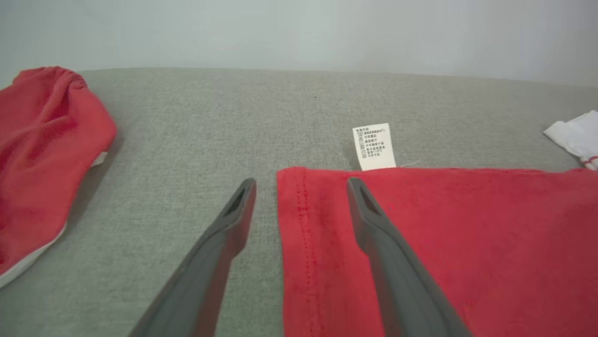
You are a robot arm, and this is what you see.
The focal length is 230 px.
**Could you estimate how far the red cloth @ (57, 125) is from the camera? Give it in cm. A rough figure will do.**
14

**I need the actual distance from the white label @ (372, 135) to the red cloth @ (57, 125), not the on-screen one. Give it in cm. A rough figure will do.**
21

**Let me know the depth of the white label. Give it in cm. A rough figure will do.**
16

